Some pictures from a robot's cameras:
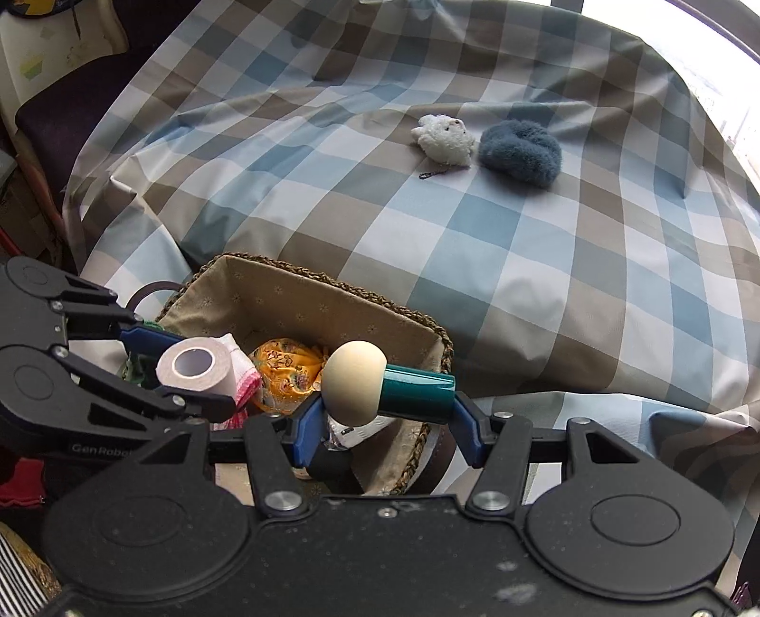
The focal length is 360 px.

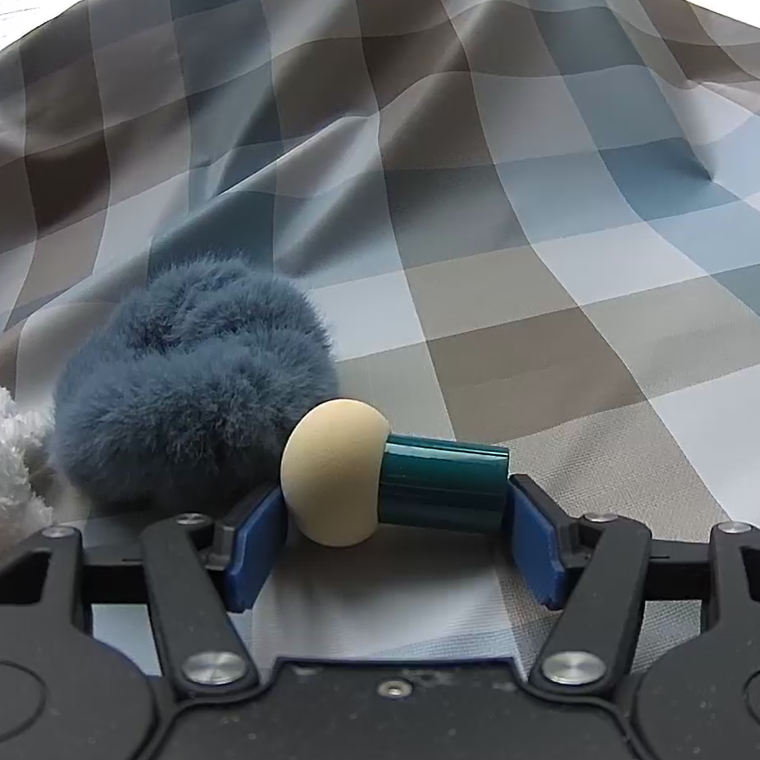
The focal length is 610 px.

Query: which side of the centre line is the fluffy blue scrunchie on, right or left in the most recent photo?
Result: left
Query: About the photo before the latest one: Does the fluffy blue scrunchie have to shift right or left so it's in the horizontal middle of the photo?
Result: left
